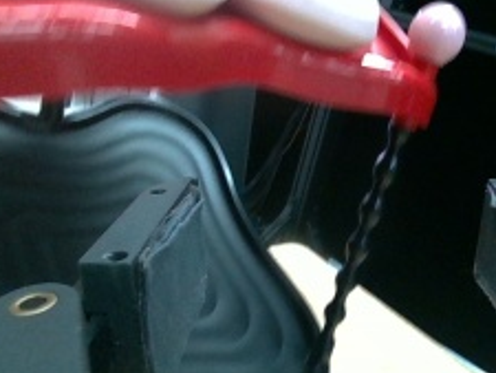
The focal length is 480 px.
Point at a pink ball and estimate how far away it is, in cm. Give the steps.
Pixel: (439, 34)
Endpoints: (423, 61), (451, 6)
Span in pixels = sqrt((451 - 423)^2 + (61 - 6)^2) = 62 px
True span: about 3.2 cm
Depth = focal length * true span / span in pixels = 480 * 3.2 / 62 = 24.8 cm
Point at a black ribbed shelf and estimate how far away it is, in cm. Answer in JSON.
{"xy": [67, 212], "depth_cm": 32.6}
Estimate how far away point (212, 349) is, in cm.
31.9
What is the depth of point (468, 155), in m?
1.274
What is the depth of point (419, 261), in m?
1.388
